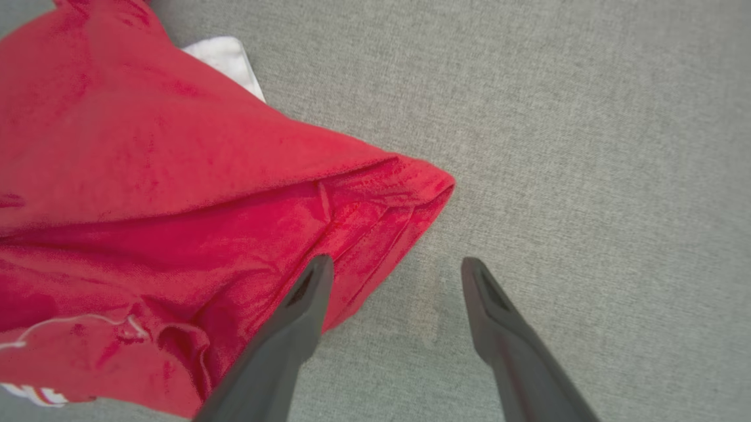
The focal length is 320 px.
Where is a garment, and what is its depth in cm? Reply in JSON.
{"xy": [129, 184], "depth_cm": 12.7}
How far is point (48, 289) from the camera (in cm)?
13.3
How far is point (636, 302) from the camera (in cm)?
16.2
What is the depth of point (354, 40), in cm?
16.0
